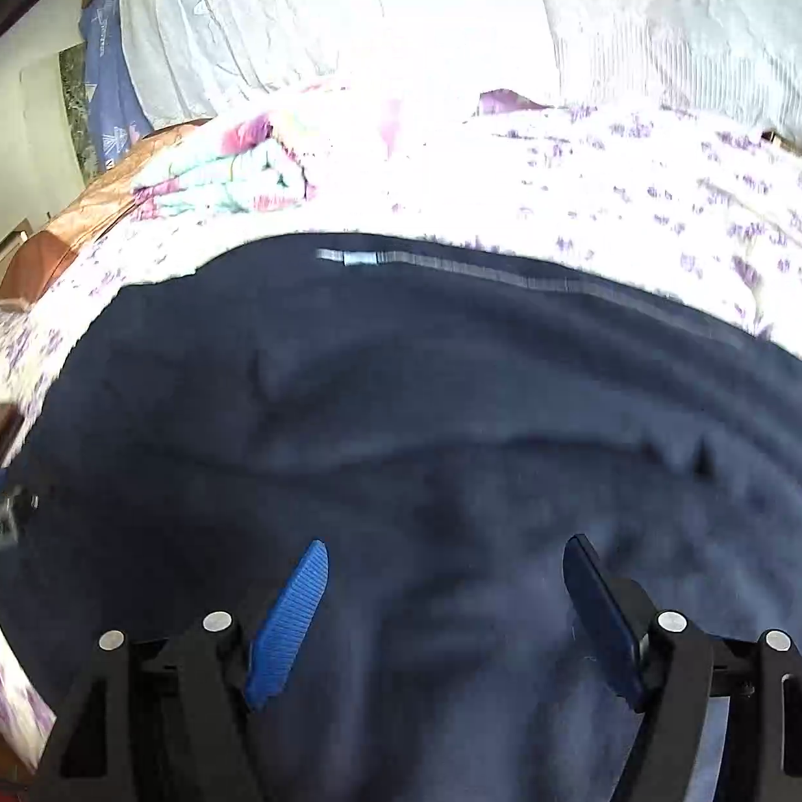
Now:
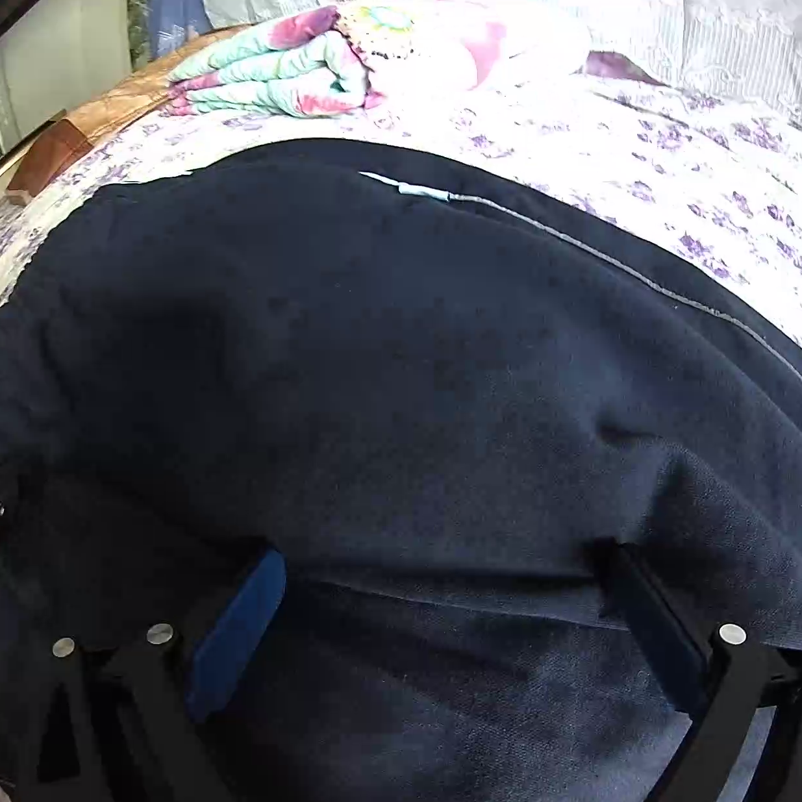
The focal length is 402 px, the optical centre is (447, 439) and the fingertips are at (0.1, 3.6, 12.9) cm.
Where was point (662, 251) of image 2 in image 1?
[531, 261]
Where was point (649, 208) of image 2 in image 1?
[537, 225]
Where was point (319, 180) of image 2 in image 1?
[287, 265]
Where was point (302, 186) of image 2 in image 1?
[282, 272]
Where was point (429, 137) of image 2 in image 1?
[359, 214]
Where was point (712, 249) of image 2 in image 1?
[588, 243]
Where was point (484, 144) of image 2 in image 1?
[399, 210]
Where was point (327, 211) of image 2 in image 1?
[302, 286]
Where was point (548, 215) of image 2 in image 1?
[448, 257]
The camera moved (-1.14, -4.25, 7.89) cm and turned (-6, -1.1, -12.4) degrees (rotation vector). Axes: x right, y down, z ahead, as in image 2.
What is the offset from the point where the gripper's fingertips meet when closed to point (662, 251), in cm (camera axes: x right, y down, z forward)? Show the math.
In image 1: (531, 261)
Lens distortion: too large to triangulate
Depth by eye ≈ 15.3 cm
Right of the camera ≈ 10.0 cm
Down from the camera ≈ -8.8 cm
From the fingertips = (right, down, depth) − fingertips = (10.0, -8.8, 15.3) − (0.1, 3.6, 12.9) = (9.9, -12.4, 2.4) cm
Between the fingers? no
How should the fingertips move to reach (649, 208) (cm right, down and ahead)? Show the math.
In image 1: (537, 225)
Lens distortion: too large to triangulate
Depth by eye ≈ 21.2 cm
Right of the camera ≈ 13.6 cm
Down from the camera ≈ -15.6 cm
From the fingertips = (right, down, depth) − fingertips = (13.6, -15.6, 21.2) − (0.1, 3.6, 12.9) = (13.5, -19.2, 8.3) cm
Between the fingers? no
